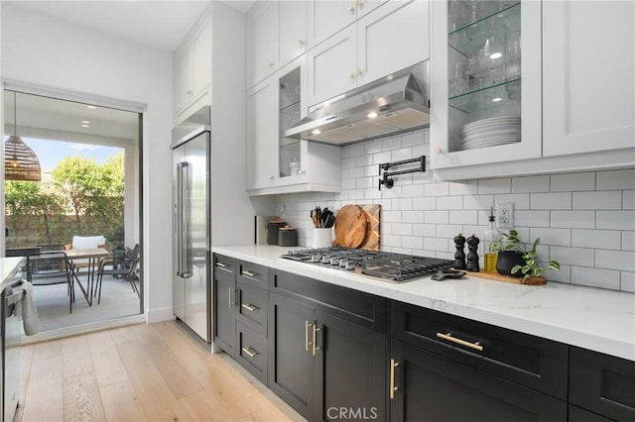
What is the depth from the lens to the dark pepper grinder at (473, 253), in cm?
161.6
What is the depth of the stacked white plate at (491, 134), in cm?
138.9
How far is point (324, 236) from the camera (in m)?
2.557
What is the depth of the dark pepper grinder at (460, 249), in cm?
166.6
